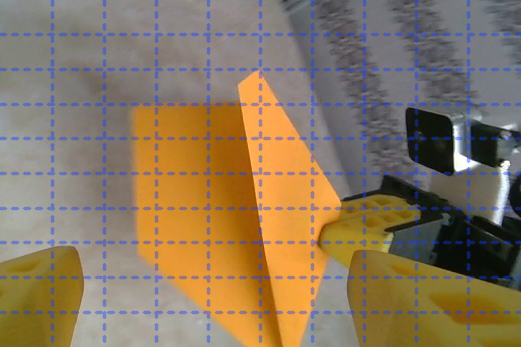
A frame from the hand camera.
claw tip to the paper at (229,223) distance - 0.15 m
